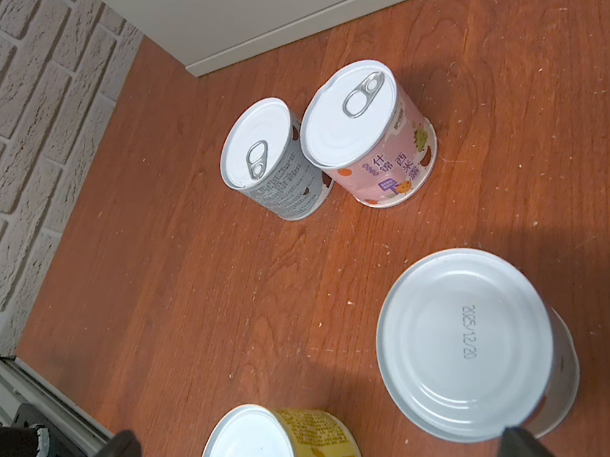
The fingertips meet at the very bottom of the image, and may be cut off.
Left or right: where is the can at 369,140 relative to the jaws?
For the can at 369,140, it's right.
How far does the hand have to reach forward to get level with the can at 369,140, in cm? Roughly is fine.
That'd be 18 cm.
